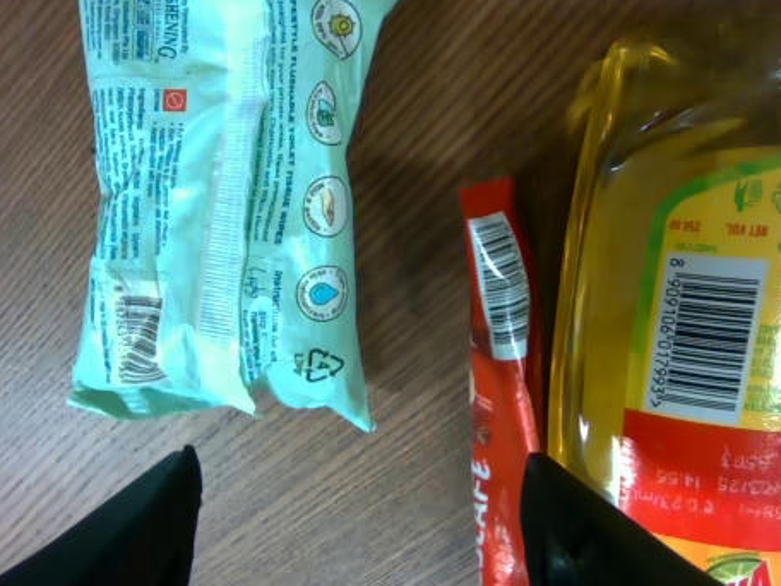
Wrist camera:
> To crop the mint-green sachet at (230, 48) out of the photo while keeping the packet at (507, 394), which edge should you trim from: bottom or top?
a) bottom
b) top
b) top
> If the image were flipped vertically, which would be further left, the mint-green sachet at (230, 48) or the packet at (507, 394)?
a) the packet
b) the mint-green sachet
b) the mint-green sachet
